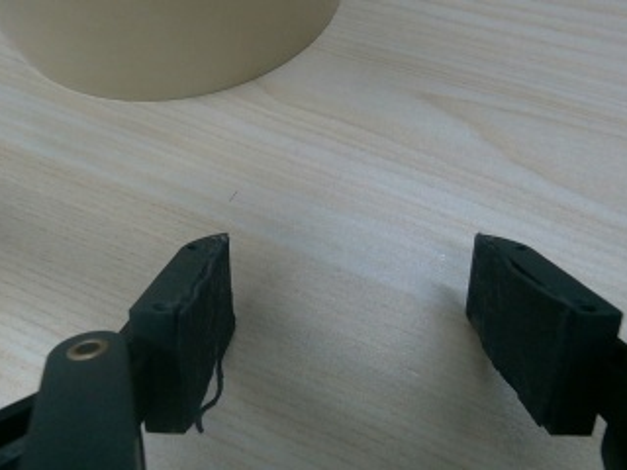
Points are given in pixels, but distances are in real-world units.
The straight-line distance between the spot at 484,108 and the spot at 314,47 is 0.064 m.
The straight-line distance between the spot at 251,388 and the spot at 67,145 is 0.098 m.
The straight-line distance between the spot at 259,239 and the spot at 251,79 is 0.063 m.
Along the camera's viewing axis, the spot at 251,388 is 0.102 m out.
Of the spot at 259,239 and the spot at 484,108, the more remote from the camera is the spot at 484,108.
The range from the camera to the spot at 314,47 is 0.156 m.
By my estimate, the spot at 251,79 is 0.148 m from the camera.
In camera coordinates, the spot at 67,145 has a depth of 0.136 m.
